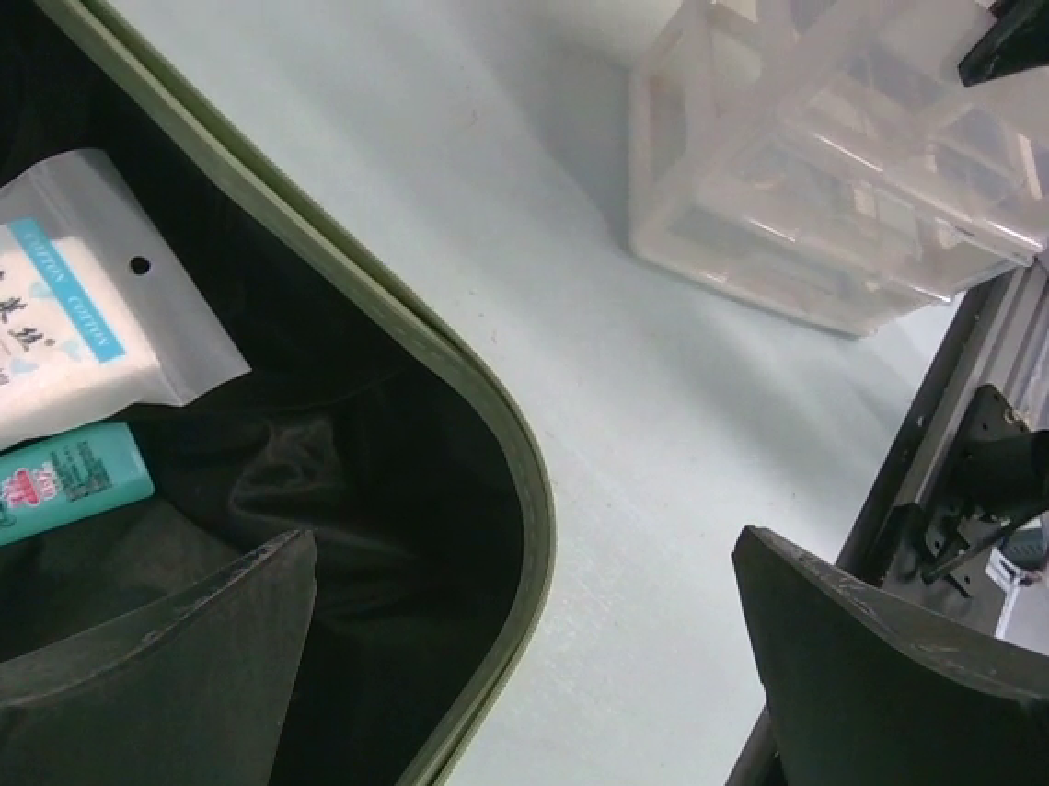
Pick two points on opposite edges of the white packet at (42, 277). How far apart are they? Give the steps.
Physical span ≈ 9.7 cm
Edges: (9, 184), (92, 420)
Apparent span = √((92 − 9)² + (420 − 184)²) = 250 px
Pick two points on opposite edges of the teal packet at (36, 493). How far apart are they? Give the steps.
Physical span ≈ 3.4 cm
Edges: (22, 449), (49, 530)
Apparent span = √((49 − 22)² + (530 − 449)²) = 85 px
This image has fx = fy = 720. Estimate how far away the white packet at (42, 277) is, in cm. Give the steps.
Depth = focal length × physical span / apparent span = 720 × 9.7 / 250 = 27.9 cm
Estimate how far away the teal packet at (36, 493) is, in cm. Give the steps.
Depth = focal length × physical span / apparent span = 720 × 3.4 / 85 = 28.8 cm
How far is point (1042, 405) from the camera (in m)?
0.682
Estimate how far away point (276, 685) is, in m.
0.124
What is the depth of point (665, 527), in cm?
45.6
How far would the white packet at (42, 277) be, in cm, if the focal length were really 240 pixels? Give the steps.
Depth = focal length × physical span / apparent span = 240 × 9.7 / 250 = 9.3 cm
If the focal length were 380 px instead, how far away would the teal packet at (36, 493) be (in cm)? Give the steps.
Depth = focal length × physical span / apparent span = 380 × 3.4 / 85 = 15.2 cm
